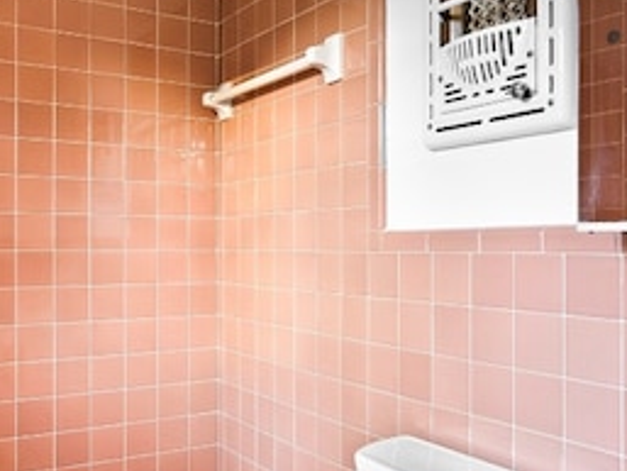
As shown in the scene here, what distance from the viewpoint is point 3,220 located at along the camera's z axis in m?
2.06

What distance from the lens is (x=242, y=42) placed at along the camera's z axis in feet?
7.63

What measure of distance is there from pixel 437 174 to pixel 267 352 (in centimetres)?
87

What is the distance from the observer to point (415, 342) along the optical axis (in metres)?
1.65

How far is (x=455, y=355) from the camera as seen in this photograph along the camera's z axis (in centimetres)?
155

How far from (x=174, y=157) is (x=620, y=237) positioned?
151cm

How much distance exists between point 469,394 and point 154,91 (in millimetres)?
1424

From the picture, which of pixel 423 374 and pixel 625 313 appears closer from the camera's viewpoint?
pixel 625 313

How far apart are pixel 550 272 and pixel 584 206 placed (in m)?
0.15

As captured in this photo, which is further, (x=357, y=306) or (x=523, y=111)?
(x=357, y=306)

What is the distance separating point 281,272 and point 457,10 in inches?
35.9

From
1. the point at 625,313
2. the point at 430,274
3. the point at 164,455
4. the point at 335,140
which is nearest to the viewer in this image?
the point at 625,313

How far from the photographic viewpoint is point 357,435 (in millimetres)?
1820

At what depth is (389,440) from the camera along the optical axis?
1629 mm

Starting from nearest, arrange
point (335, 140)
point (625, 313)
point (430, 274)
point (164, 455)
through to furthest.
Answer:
1. point (625, 313)
2. point (430, 274)
3. point (335, 140)
4. point (164, 455)

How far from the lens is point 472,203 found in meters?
1.51

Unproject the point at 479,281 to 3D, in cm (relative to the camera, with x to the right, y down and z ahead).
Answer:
(34, 10, 149)

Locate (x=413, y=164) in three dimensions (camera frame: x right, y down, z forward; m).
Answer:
(0.22, -0.16, 1.66)

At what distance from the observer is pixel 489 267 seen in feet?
4.83

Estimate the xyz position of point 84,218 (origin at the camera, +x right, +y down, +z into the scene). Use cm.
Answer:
(-71, -5, 219)

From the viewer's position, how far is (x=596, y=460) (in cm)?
127

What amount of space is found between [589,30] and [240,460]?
166 centimetres
